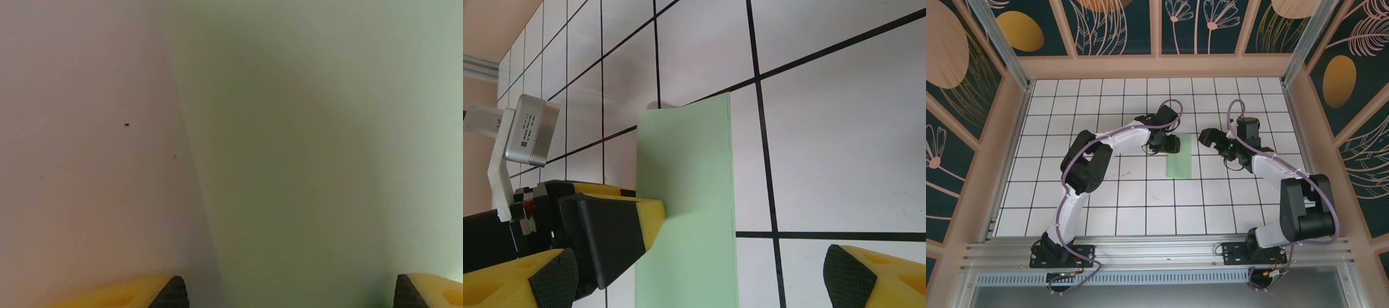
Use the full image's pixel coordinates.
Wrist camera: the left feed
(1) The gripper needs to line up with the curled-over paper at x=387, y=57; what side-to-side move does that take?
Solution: Looks like 0.7in right.
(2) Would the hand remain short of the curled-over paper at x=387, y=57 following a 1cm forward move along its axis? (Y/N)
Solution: Y
